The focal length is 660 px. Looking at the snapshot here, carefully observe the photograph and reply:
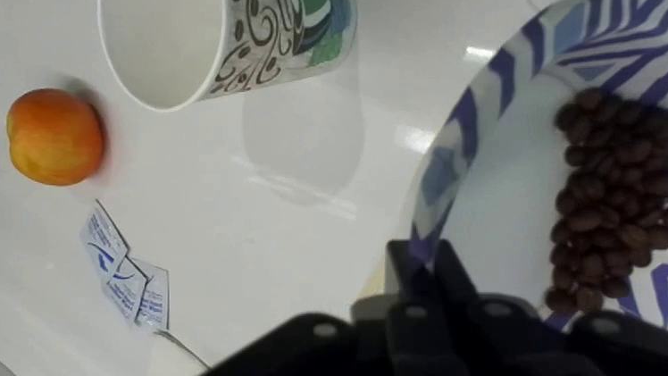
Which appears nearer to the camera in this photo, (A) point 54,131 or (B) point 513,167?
(B) point 513,167

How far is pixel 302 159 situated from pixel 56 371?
1.393 ft

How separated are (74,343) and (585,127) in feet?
1.854

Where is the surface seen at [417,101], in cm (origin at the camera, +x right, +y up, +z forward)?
(4.4, 4.6, 35.3)

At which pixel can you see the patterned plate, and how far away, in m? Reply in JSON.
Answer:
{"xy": [505, 187], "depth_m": 0.200}

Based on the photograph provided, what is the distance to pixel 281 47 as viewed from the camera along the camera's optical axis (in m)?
0.323

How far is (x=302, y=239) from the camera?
421mm

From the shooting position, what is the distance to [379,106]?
0.369 meters

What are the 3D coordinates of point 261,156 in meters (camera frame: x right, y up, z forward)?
(-0.048, 0.020, 0.431)

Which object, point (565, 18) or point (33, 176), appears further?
point (33, 176)

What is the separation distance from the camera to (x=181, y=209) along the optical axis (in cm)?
49.2

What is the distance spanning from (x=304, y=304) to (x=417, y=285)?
0.295m

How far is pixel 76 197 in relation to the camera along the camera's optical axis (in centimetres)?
58.2

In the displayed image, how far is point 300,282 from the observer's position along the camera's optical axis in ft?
1.406

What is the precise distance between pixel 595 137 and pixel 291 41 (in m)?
0.167

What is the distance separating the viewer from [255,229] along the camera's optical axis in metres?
0.446

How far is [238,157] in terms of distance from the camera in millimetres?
444

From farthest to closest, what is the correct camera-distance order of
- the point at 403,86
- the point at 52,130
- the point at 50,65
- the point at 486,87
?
1. the point at 50,65
2. the point at 52,130
3. the point at 403,86
4. the point at 486,87
